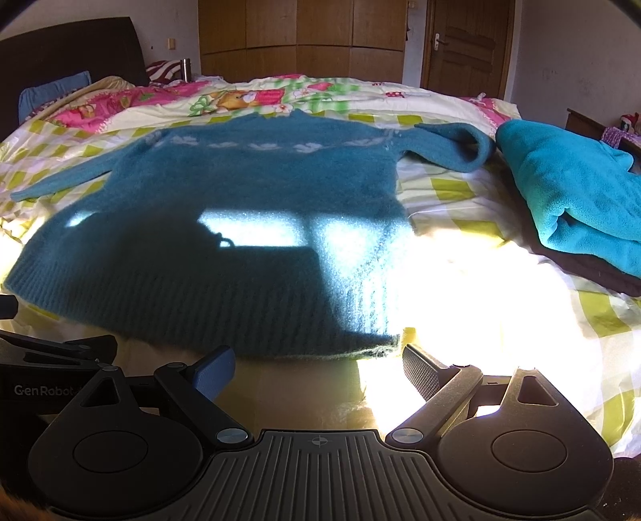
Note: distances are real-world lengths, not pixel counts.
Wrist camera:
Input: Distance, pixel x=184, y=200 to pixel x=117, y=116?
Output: 664 millimetres
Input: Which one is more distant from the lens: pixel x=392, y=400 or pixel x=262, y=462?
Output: pixel x=392, y=400
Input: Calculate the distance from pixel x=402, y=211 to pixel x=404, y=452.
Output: 251 millimetres
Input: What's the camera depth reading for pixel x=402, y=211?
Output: 274 millimetres
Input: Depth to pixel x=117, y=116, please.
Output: 618 millimetres
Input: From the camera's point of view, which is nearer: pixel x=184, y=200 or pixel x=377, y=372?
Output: pixel x=377, y=372
